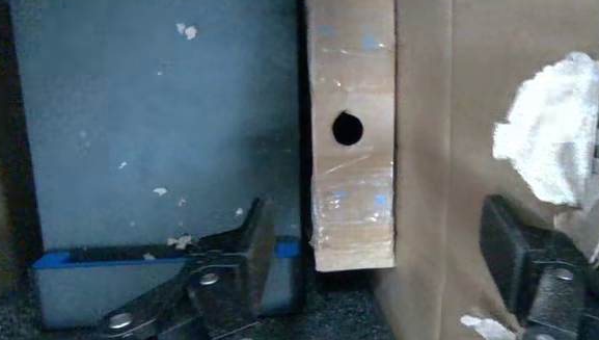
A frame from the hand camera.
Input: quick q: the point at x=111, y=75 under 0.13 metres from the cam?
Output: Nope.
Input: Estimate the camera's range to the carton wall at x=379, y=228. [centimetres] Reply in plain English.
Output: In camera coordinates, the carton wall at x=379, y=228 has a depth of 25.9 centimetres.
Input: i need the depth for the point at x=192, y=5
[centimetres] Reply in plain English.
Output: Along the camera's viewing axis, the point at x=192, y=5 is 27.0 centimetres out.
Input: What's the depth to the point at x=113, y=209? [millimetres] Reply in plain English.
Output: From the lens, the point at x=113, y=209 is about 287 millimetres away.
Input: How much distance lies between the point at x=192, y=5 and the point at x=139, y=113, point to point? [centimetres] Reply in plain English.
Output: A string stretched from the point at x=192, y=5 to the point at x=139, y=113 would measure 6.9 centimetres.
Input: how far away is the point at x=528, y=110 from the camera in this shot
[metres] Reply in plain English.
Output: The estimated depth of the point at x=528, y=110 from the camera is 0.132 metres.
